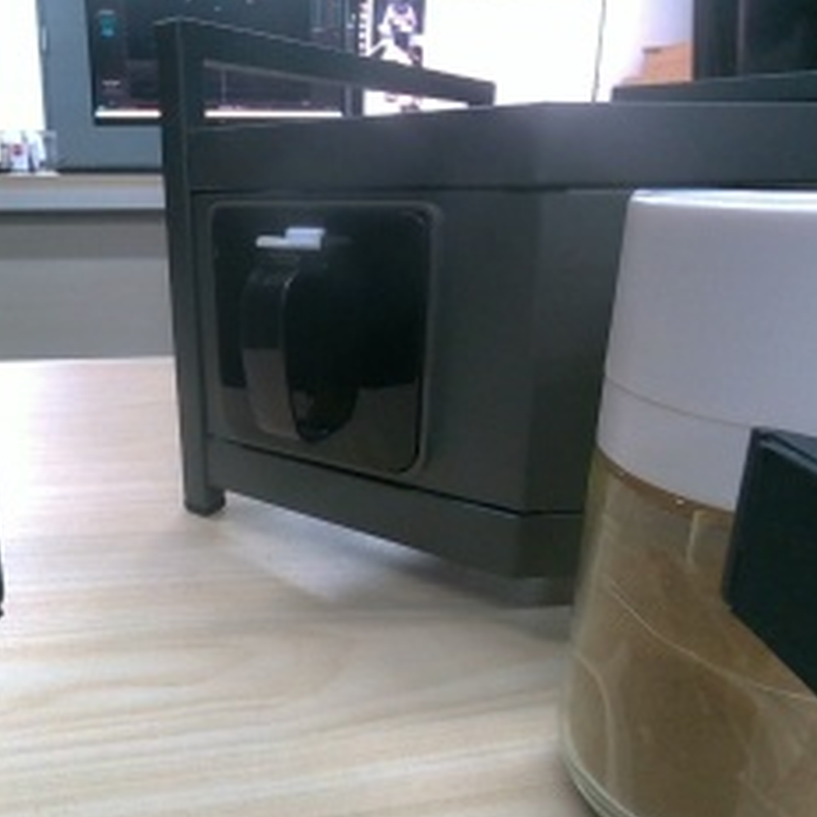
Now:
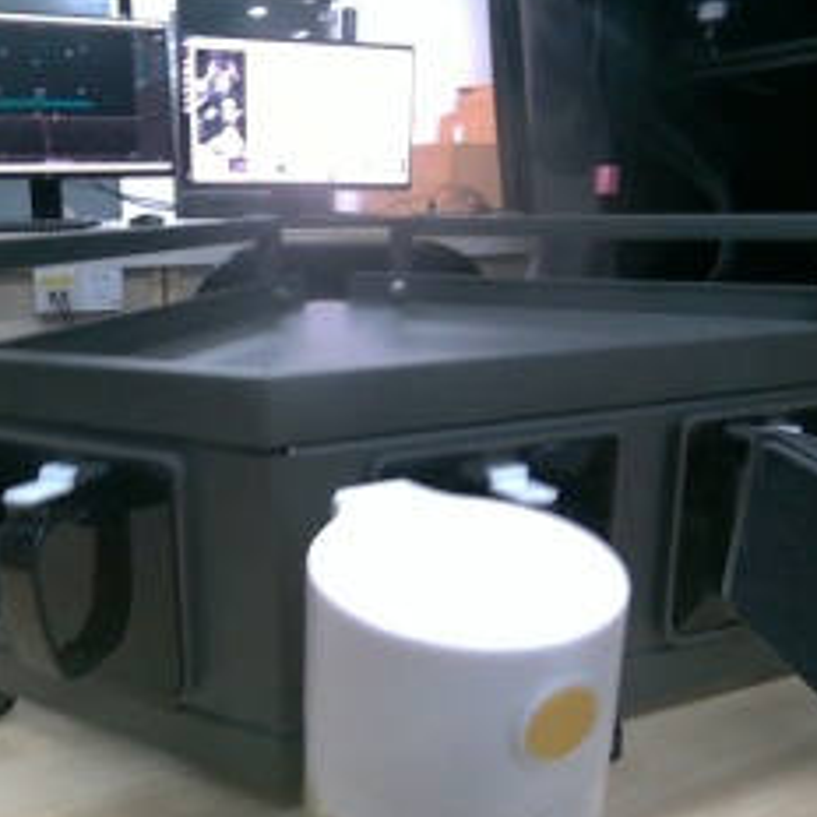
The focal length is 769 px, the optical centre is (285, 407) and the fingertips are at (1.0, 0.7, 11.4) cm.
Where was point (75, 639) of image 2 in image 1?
[310, 410]
